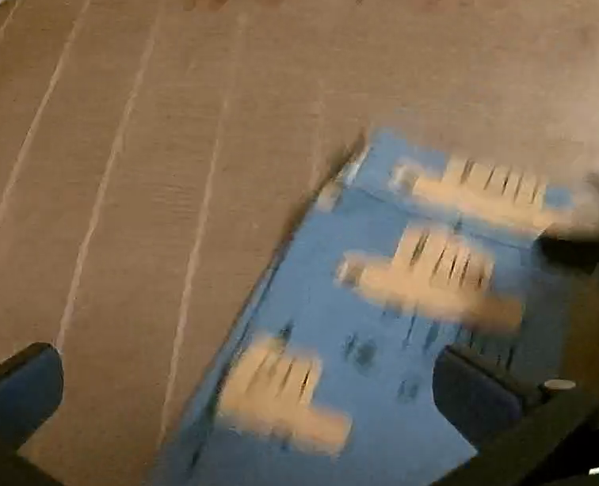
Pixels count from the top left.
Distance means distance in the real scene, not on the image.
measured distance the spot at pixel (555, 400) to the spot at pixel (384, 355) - 7.6 inches
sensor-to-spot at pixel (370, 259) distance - 11.8 inches
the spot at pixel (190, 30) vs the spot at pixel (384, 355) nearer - the spot at pixel (384, 355)
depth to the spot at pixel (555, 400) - 3.4 inches
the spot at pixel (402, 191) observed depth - 12.1 inches
